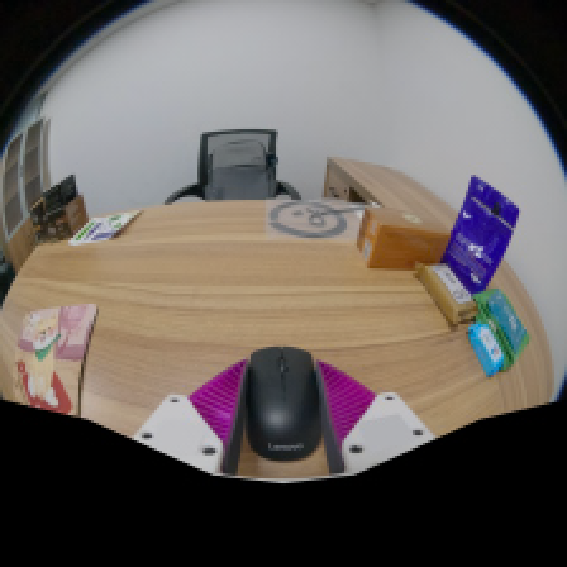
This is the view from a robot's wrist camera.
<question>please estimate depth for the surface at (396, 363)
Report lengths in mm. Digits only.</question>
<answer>205</answer>
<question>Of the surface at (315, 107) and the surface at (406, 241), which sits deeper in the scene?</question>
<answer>surface at (315, 107)</answer>
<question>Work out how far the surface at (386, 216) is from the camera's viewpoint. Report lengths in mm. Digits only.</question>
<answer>300</answer>
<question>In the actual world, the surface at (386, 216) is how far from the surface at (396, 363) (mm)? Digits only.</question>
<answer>212</answer>
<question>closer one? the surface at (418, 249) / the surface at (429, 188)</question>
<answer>surface at (418, 249)</answer>
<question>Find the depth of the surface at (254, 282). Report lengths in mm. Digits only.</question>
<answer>287</answer>
